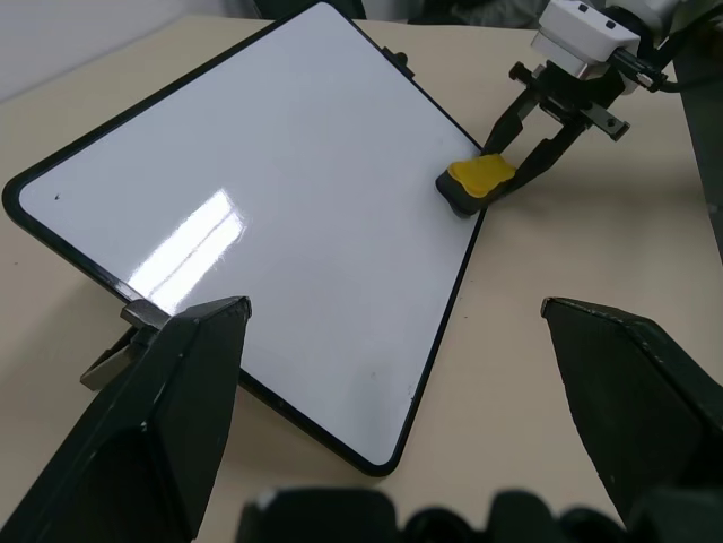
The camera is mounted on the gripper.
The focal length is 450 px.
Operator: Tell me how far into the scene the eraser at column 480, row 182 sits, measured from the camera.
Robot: Somewhere near 31.0 cm.
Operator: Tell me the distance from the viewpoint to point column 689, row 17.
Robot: The camera is 26.8 cm from point column 689, row 17.
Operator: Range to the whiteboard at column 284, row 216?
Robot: Maybe 22.9 cm.
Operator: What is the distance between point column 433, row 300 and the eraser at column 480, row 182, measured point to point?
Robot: My estimate is 10.0 cm.
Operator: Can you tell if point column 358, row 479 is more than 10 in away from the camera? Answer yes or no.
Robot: no
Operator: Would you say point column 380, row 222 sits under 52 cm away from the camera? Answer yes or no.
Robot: yes
